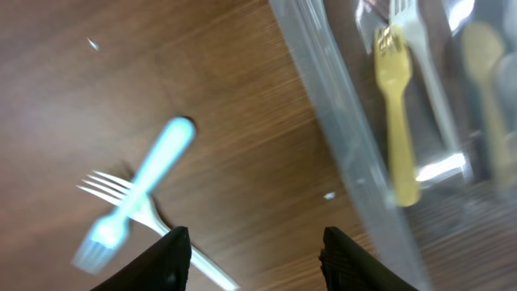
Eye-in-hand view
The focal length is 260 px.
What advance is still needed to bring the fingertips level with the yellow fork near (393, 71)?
Measured along the approach axis, the fingertips are short of the yellow fork near (393, 71) by 16.0 cm.
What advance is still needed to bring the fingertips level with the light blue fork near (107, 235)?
Measured along the approach axis, the fingertips are short of the light blue fork near (107, 235) by 10.7 cm.
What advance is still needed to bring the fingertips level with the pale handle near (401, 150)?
Measured along the approach axis, the fingertips are short of the pale handle near (401, 150) by 14.6 cm.
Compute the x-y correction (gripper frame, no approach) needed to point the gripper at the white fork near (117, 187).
In the gripper frame, pointing the fingers straight at the white fork near (117, 187) calls for a shift of 12.4 cm left and 6.2 cm down.
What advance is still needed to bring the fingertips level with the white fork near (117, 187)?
Measured along the approach axis, the fingertips are short of the white fork near (117, 187) by 11.9 cm.
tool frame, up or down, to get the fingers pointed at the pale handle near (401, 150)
To aim directly at the pale handle near (401, 150), the end effector must shift, in its own frame, down.
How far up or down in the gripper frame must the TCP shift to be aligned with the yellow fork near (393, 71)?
On the wrist cam picture, the yellow fork near (393, 71) is away from where the fingers aim, vertically, by 3.1 cm up.
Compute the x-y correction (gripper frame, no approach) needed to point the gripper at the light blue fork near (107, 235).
To line the gripper up with the light blue fork near (107, 235) in its own frame, it should move 13.8 cm left and 10.6 cm down.
